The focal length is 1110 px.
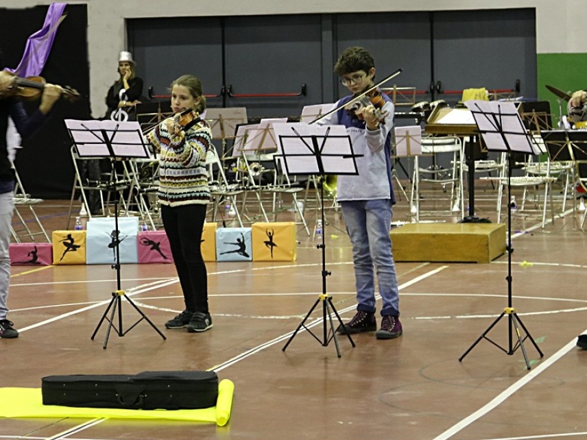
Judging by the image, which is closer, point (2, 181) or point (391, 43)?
point (2, 181)

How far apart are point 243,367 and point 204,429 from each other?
1170 millimetres

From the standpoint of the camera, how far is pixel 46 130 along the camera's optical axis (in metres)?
19.3

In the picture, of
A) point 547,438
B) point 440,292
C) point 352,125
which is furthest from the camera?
point 440,292

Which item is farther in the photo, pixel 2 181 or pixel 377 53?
pixel 377 53

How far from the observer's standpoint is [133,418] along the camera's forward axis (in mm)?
4782

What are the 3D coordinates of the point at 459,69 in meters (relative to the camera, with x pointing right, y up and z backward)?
(2.87, 2.61, -19.26)

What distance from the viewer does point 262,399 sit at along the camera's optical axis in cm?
507

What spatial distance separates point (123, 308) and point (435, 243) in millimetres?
3237

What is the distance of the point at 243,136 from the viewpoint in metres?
12.1

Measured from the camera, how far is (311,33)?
19.5 metres

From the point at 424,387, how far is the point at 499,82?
14.6 metres

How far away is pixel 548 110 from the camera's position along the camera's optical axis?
1520cm

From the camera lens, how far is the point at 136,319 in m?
7.32

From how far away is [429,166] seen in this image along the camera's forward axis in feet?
64.1

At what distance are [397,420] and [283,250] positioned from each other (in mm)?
5682

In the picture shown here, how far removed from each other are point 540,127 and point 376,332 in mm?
9062

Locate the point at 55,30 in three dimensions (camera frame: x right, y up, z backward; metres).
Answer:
(-4.08, 3.25, -19.10)

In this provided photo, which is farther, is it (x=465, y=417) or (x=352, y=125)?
(x=352, y=125)

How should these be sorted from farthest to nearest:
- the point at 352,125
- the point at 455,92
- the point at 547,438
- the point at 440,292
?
the point at 455,92 > the point at 440,292 > the point at 352,125 > the point at 547,438

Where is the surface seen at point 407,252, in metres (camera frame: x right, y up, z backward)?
(1.03, -0.29, -9.97)

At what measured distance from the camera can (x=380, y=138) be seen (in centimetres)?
631

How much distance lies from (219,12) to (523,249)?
1010cm
